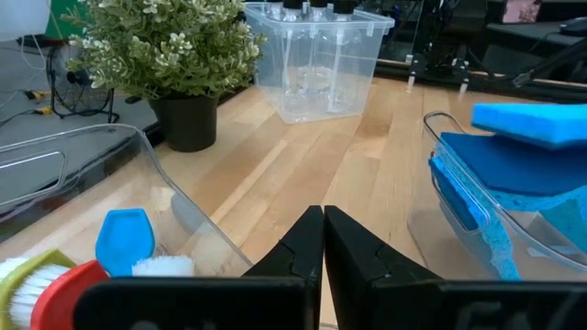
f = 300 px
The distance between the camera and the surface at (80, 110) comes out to 2.500 meters.
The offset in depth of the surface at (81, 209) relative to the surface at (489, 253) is 0.106 meters.
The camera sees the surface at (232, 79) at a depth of 0.326 meters.
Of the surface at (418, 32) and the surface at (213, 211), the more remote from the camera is the surface at (418, 32).
